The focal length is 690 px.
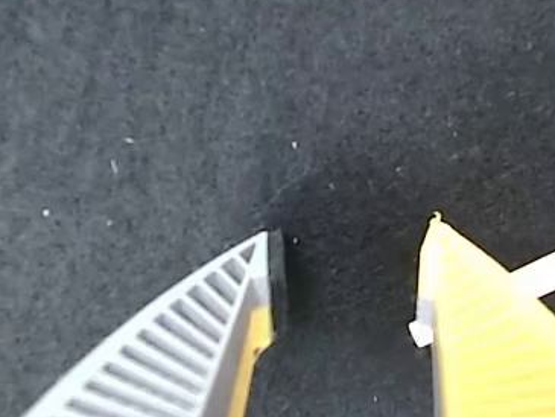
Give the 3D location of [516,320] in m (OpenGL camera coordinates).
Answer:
(0.033, -0.015, -0.095)

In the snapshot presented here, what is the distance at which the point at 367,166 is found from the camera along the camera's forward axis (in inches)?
4.67

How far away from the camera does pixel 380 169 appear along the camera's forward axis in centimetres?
11.9

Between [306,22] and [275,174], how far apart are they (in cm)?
2.6

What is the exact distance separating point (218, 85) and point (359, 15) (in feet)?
0.087

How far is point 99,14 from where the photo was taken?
0.372 ft

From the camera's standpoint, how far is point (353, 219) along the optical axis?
121mm

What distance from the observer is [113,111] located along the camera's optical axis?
4.64 inches

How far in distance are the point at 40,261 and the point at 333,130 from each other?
0.185 feet

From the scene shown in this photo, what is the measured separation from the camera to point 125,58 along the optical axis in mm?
115

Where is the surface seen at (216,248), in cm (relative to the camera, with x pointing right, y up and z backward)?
(-1.1, -0.7, -12.4)

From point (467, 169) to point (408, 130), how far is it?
1.3cm

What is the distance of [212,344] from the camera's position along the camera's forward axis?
0.098 meters

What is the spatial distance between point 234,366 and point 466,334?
0.033 m

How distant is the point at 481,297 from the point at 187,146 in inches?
2.12

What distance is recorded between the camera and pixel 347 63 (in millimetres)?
114

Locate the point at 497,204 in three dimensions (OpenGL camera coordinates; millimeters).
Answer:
(39, 1, -119)

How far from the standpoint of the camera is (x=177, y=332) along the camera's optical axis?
10.0 centimetres
